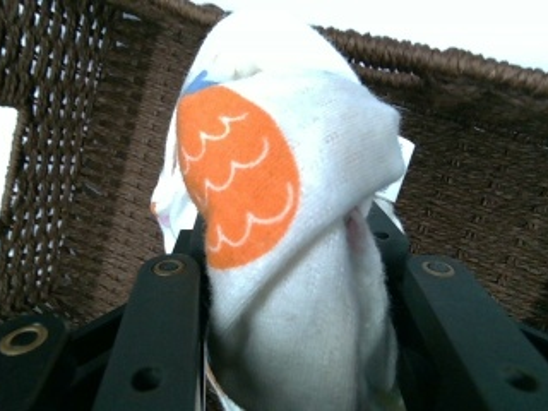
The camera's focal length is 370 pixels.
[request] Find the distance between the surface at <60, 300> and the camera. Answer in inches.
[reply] about 12.8in
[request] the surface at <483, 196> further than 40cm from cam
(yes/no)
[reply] no
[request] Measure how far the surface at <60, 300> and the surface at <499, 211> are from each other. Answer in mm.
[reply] about 351mm
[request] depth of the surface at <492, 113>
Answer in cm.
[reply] about 17.8cm
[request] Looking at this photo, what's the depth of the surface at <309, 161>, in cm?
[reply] about 6.9cm
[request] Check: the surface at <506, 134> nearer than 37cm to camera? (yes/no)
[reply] yes
